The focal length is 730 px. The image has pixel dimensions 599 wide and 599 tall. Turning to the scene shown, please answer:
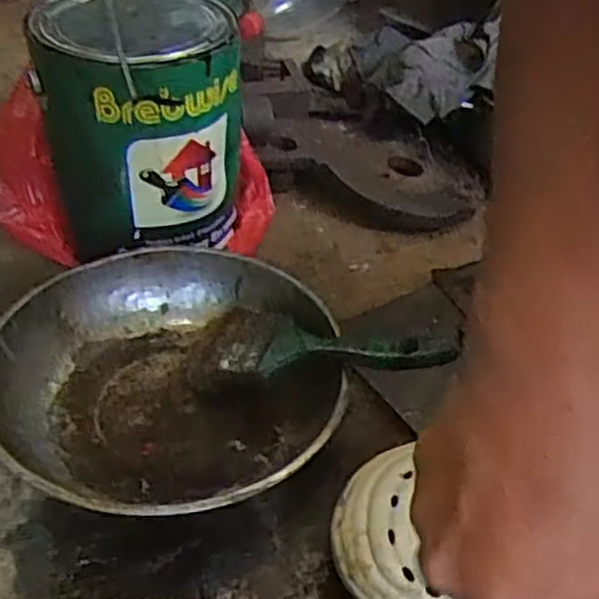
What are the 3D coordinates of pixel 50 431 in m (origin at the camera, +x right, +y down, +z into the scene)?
(-0.179, 0.095, 0.530)

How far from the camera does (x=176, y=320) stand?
2.030 ft

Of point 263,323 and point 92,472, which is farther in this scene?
point 263,323

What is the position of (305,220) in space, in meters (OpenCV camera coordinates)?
(0.006, -0.083, 0.769)

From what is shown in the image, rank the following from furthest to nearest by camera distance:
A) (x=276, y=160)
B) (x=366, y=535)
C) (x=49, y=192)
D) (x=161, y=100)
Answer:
1. (x=276, y=160)
2. (x=49, y=192)
3. (x=161, y=100)
4. (x=366, y=535)

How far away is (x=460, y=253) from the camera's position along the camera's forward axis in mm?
726

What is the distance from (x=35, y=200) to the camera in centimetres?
69.9

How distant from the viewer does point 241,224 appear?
0.716 meters

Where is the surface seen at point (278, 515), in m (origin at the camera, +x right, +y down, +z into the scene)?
(-0.014, 0.145, 0.492)

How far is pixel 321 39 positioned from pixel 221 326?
794 millimetres

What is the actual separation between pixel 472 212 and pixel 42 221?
16.96 inches

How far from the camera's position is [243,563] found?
46.7cm

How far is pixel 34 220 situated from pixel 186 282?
186 mm

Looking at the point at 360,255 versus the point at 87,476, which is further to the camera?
the point at 360,255

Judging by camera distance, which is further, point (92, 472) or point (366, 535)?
point (92, 472)

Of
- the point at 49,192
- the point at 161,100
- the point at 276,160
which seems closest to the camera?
the point at 161,100

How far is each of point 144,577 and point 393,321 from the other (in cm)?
29.1

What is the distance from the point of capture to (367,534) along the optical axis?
42.0cm

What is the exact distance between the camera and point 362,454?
52.1cm

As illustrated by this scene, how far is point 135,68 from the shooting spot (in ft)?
1.756

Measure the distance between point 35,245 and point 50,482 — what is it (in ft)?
1.048

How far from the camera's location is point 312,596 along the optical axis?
0.450 metres

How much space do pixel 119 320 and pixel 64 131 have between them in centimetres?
16.2
